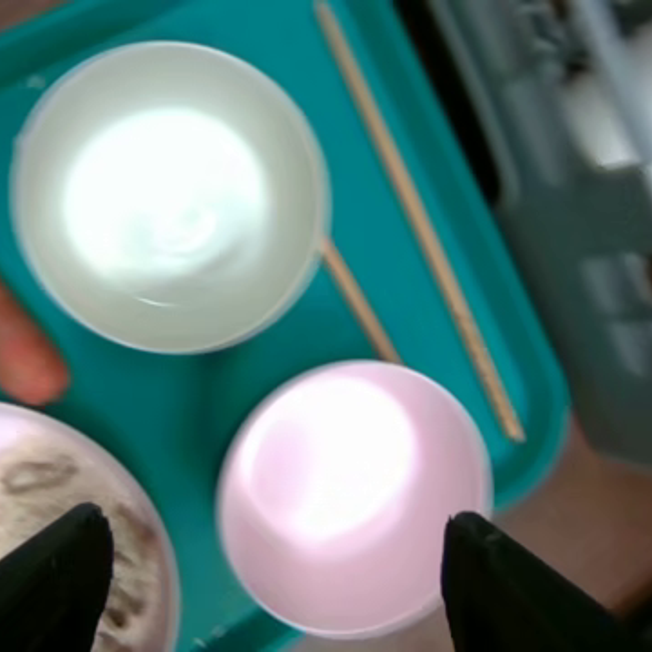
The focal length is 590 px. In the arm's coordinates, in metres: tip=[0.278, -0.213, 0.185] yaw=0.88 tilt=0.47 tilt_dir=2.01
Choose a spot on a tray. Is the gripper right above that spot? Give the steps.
Tray: pixel (158, 406)
Spot straight below the gripper: (193, 385)
Gap right in the picture ≈ -0.016 m
Gap up in the picture ≈ -0.011 m
Picture right, in the arm's axes = (cos(yaw), sin(yaw)) = (cos(0.88), sin(0.88)) = (0.637, 0.771)
Picture up, in the arm's axes = (-sin(yaw), cos(yaw)) = (-0.771, 0.637)
Move = gap right × picture right + gap up × picture up = -0.016 × (0.637, 0.771) + (-0.011) × (-0.771, 0.637) = (-0.002, -0.019) m
Goal = tip + move = (0.278, -0.213) + (-0.002, -0.019) = (0.276, -0.232) m
Distance to move = √((-0.002)² + (-0.019)²) = 0.019 m
Lined up (within 0.02 m)? 0.019 < 0.02, so yes
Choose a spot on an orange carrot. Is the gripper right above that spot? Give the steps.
Orange carrot: pixel (20, 361)
Spot straight below the gripper: (193, 385)
Gap right in the picture ≈ -0.071 m
Gap up in the picture ≈ 0.014 m
Picture right, in the arm's axes = (cos(yaw), sin(yaw)) = (cos(0.88), sin(0.88)) = (0.637, 0.771)
Picture up, in the arm's axes = (-sin(yaw), cos(yaw)) = (-0.771, 0.637)
Move = gap right × picture right + gap up × picture up = -0.071 × (0.637, 0.771) + 0.014 × (-0.771, 0.637) = (-0.056, -0.046) m
Goal = tip + move = (0.278, -0.213) + (-0.056, -0.046) = (0.222, -0.259) m
Distance to move = √((-0.056)² + (-0.046)²) = 0.072 m
Lined up (within 0.02 m)? 0.072 ≥ 0.02, so no
